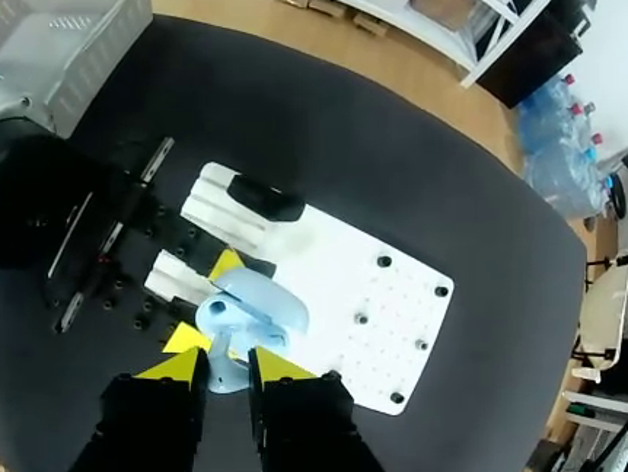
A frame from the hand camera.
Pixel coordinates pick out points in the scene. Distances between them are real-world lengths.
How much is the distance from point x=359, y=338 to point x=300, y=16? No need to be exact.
approximately 62 inches
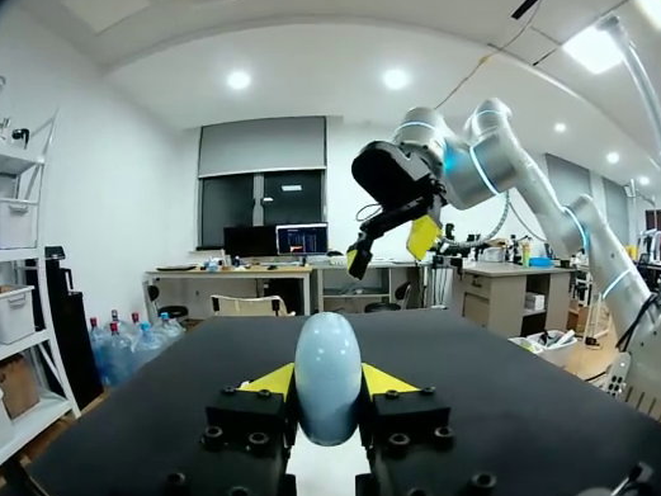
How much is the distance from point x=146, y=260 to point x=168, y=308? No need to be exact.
approximately 25 inches
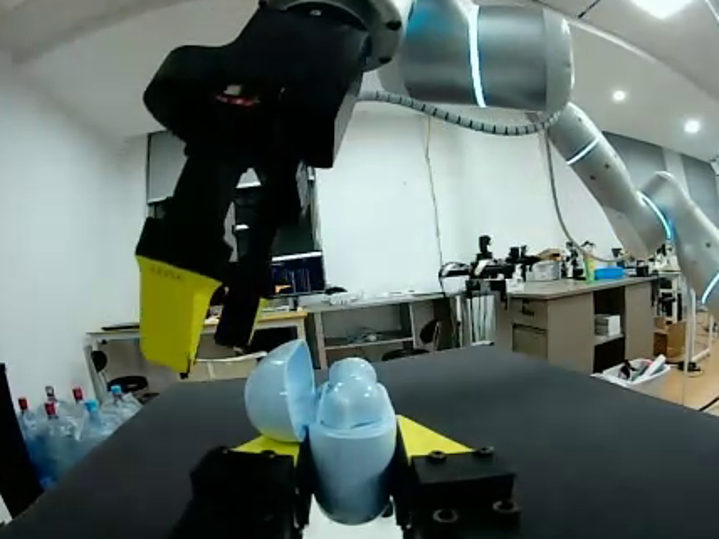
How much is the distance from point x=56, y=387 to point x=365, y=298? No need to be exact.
approximately 93 inches
